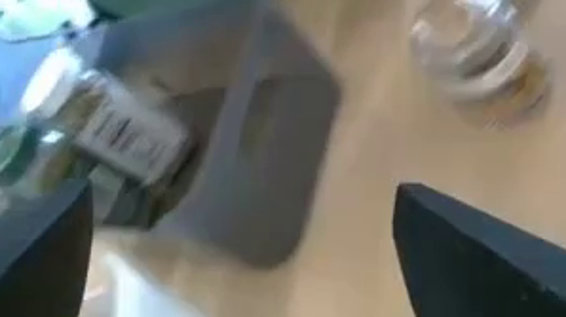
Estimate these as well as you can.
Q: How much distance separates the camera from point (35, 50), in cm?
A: 321.6
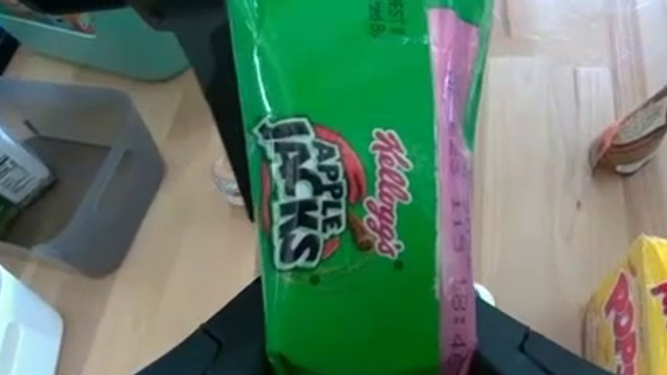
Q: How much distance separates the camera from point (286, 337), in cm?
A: 7.3
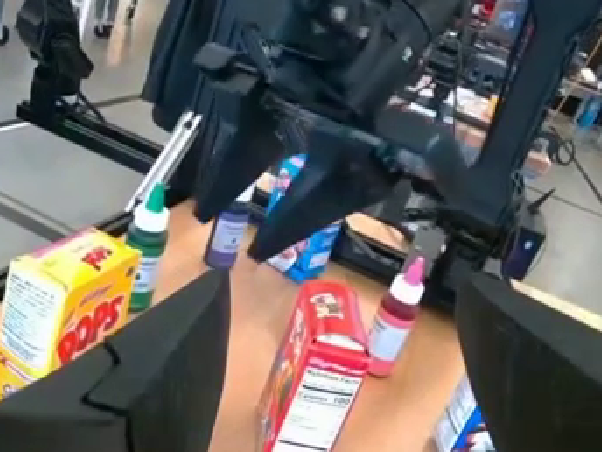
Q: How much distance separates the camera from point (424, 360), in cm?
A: 58.4
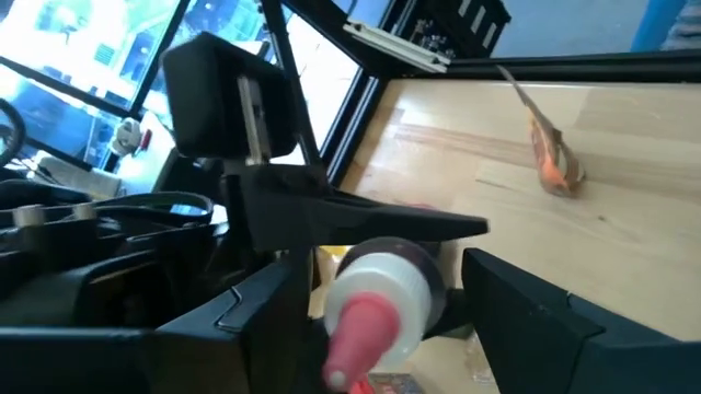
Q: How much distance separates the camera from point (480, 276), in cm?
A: 9.2
